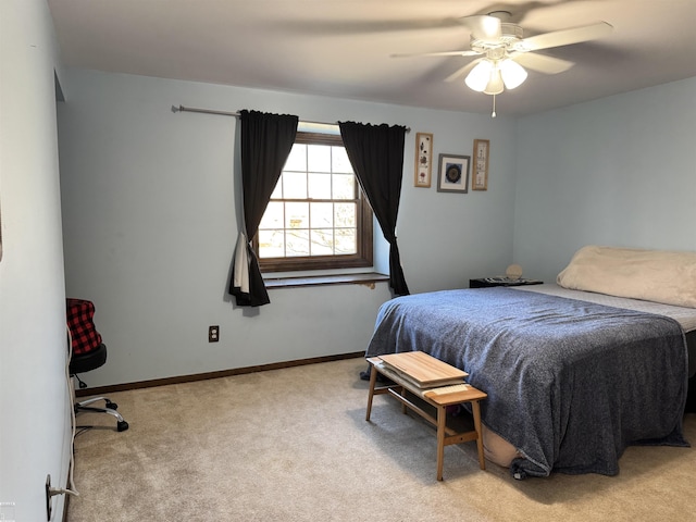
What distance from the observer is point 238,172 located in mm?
3758

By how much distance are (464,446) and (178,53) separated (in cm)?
285

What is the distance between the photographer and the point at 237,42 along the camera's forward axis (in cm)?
276

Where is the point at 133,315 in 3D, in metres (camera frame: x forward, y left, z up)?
(3.52, 1.56, -0.40)

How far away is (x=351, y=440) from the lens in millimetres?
2730

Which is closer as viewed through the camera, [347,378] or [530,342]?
[530,342]

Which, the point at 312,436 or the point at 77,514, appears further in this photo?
the point at 312,436

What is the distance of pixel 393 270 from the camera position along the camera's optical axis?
431 centimetres

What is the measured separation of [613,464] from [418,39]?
2.42 meters

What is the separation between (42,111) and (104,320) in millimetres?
1913

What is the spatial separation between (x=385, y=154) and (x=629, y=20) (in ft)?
6.92

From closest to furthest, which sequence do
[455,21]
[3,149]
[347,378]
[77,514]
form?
1. [3,149]
2. [77,514]
3. [455,21]
4. [347,378]

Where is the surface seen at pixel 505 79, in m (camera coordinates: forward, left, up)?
(2.54, -0.82, 0.95)

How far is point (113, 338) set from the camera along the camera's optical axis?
348 cm

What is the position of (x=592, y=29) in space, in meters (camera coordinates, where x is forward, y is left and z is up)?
(2.10, -1.06, 1.00)

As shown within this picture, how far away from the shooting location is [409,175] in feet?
14.5

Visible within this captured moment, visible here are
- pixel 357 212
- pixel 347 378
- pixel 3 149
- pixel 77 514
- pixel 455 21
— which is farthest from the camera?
pixel 357 212

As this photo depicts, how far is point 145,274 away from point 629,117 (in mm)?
3986

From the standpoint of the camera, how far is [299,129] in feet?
13.6

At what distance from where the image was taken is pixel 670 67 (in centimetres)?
326

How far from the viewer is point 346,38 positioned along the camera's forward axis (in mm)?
2689

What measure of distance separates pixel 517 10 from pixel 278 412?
263cm

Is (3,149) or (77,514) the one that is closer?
(3,149)
